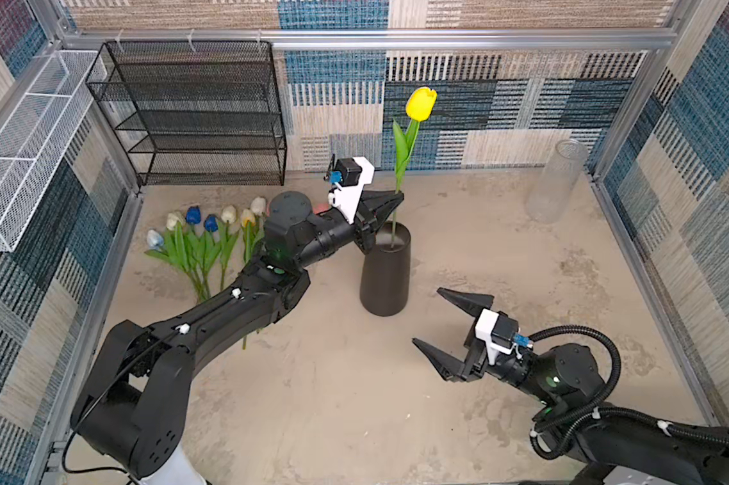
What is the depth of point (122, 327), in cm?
48.8
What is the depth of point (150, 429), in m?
0.452
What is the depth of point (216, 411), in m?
0.863
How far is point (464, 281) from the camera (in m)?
1.041
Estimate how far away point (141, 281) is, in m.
1.038
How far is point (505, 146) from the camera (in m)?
1.244
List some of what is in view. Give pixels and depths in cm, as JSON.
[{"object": "black wire mesh shelf", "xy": [184, 119], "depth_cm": 113.9}]
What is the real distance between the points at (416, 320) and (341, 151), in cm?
48.5
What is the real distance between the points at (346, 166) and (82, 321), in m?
0.728
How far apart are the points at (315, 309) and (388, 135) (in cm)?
48.0
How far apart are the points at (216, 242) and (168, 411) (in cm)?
65.6
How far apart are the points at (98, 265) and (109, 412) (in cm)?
73.0
